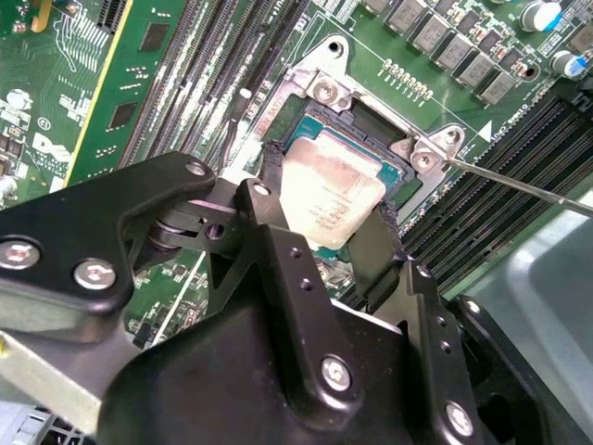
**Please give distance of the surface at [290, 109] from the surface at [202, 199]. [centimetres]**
5.6

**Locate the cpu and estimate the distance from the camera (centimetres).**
[329, 195], 14.1 centimetres

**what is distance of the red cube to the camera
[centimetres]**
No red cube visible

